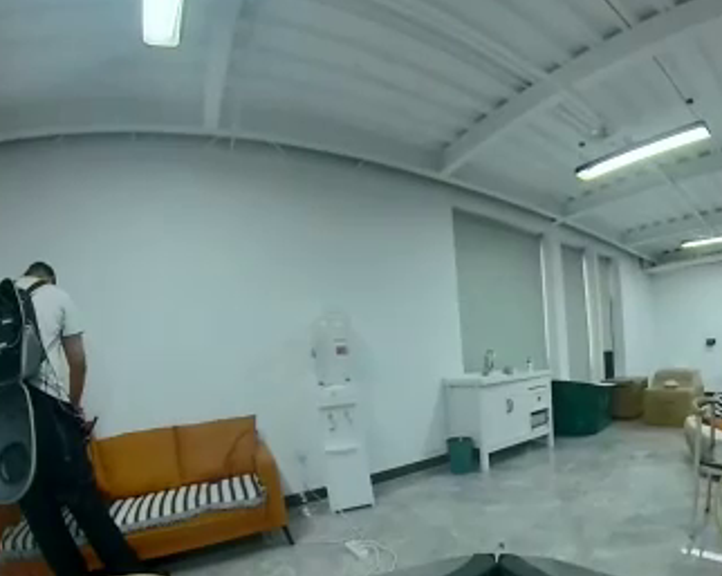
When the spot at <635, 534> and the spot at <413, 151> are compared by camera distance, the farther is the spot at <413, 151>.
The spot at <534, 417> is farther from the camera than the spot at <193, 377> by 0.38 meters.
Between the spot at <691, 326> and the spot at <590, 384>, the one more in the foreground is the spot at <590, 384>.
